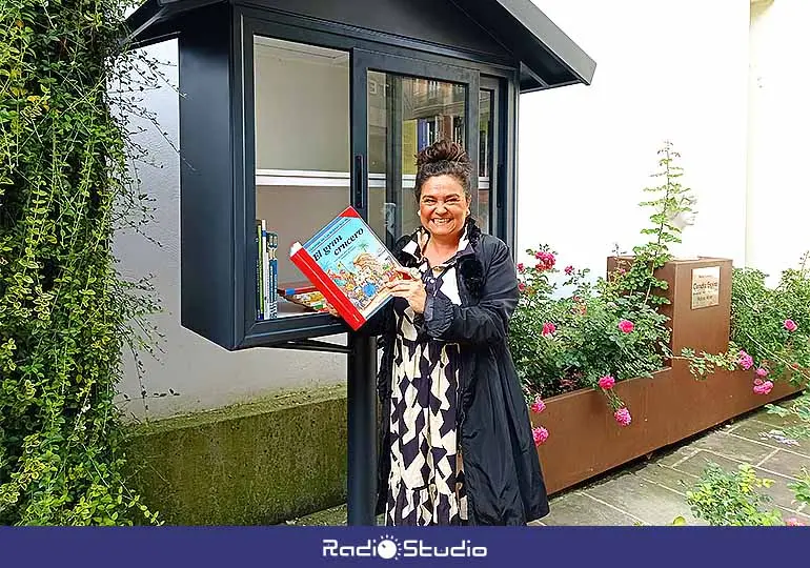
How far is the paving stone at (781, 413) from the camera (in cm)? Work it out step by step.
Edge pixels: (761, 409), (808, 414)
Actual size ≈ 29.5 cm
Size in the image = √((808 - 761)² + (414 - 409)²) = 47 px
Focal length ≈ 700 px
Distance = focal length × actual size / size in the image = 700 × 29.5 / 47 = 439.4 cm
